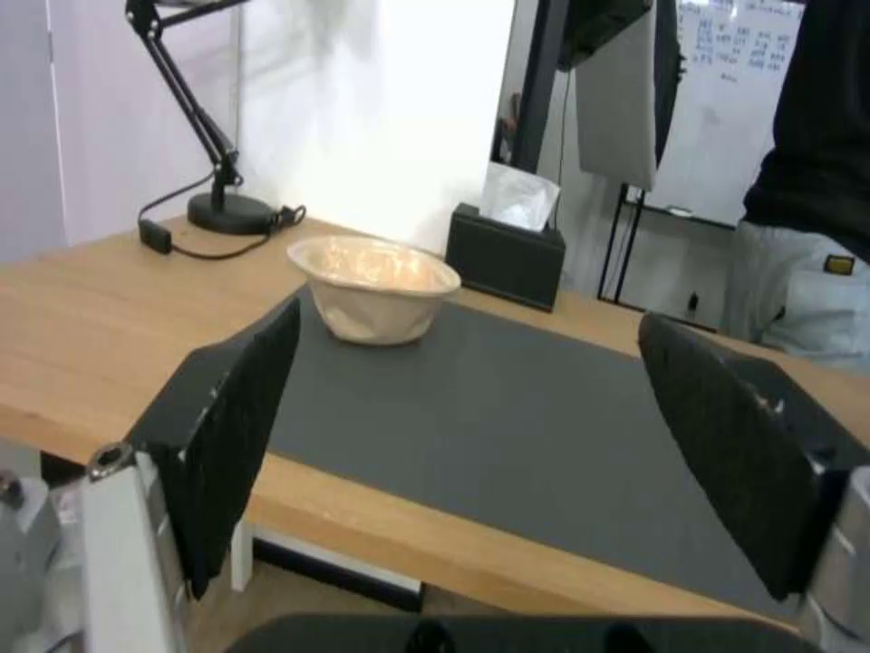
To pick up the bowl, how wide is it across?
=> 0.162 m.
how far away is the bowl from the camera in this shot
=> 0.473 m.
